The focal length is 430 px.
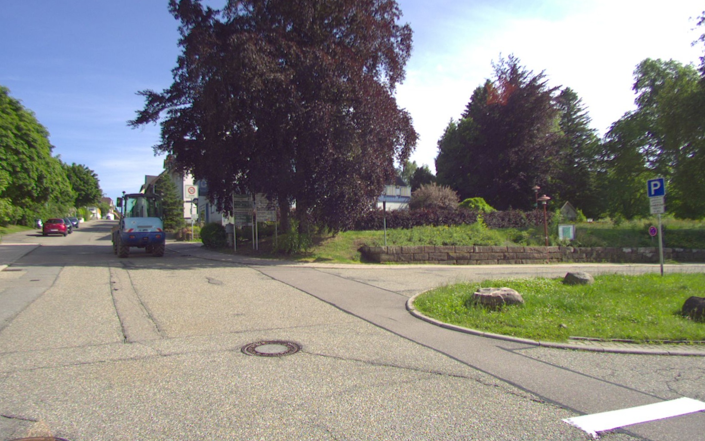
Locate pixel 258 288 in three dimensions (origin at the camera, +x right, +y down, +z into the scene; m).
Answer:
(-2.13, 1.51, 9.60)

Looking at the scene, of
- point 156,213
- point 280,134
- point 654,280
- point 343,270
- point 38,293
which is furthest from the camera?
point 156,213

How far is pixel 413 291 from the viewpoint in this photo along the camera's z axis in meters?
9.77

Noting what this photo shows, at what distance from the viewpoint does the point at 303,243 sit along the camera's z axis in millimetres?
19401

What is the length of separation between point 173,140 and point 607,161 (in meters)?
62.4

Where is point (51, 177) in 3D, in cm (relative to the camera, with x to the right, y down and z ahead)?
(-2425, -343, 3310)

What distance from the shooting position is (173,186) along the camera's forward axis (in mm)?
46435

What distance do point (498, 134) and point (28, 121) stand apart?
57692mm

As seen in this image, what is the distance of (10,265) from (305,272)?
30.4ft

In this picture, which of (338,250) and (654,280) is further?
(338,250)

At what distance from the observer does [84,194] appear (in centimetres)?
7626

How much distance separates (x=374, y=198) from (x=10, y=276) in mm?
13477

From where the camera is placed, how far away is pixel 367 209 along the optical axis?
18509 millimetres

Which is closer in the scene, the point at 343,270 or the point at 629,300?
the point at 629,300

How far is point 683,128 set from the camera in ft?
124

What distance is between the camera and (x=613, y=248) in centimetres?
2661

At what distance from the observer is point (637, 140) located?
59386mm

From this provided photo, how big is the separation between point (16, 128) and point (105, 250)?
18.0m

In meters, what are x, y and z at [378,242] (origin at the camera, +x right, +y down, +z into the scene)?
(1.24, 1.01, 20.77)

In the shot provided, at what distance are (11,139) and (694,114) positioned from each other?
5030 cm

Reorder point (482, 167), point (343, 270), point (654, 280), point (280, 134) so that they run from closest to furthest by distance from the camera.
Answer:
point (654, 280) → point (343, 270) → point (280, 134) → point (482, 167)

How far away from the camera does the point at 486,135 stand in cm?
6680

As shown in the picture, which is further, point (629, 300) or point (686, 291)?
point (686, 291)
